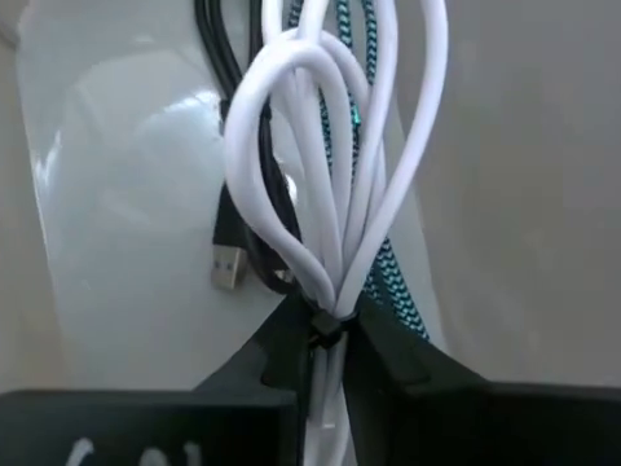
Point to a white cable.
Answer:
[311, 143]

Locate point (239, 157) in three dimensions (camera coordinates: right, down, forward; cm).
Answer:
(-1.2, -1.3, 7.0)

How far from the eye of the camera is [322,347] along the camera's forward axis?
3.51 inches

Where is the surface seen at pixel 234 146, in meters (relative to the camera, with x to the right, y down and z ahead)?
(-0.013, -0.014, 0.069)

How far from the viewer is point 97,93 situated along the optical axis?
13.0 centimetres

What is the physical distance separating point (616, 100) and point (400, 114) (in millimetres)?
73

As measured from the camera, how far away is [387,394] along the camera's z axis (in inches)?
2.70

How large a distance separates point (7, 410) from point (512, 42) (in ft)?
0.38

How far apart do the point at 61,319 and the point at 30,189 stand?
4.1cm

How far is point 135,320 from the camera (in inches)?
5.10

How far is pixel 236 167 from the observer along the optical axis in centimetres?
7.0

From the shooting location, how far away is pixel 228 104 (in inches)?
5.38

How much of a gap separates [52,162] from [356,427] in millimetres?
117

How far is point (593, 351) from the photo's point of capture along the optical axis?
94 mm

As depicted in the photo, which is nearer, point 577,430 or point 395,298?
point 577,430

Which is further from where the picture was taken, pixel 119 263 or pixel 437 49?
pixel 119 263

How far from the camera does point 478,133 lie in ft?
0.39

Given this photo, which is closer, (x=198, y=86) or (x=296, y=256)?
(x=296, y=256)
